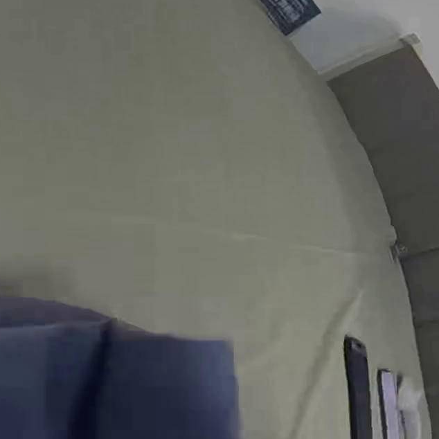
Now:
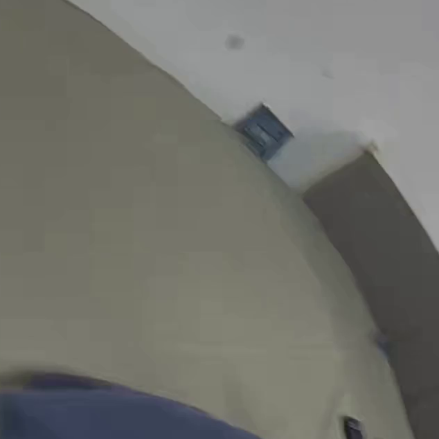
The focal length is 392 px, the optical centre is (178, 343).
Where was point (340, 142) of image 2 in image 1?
[376, 29]
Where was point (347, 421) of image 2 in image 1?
[349, 342]
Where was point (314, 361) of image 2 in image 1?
[319, 260]
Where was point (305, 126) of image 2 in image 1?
[336, 5]
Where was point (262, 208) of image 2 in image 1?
[274, 74]
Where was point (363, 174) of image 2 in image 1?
[400, 68]
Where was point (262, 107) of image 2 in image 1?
out of view
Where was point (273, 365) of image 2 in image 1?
[262, 257]
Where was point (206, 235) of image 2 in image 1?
[187, 77]
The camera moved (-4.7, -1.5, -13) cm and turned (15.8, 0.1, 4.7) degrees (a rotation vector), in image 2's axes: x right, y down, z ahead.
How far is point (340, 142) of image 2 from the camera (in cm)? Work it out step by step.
In image 1: (376, 29)
Lens distortion: too large to triangulate
Depth ≈ 120.4 cm
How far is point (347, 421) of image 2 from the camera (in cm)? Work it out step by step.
In image 1: (349, 342)
Lens distortion: too large to triangulate
Depth ≈ 62.2 cm
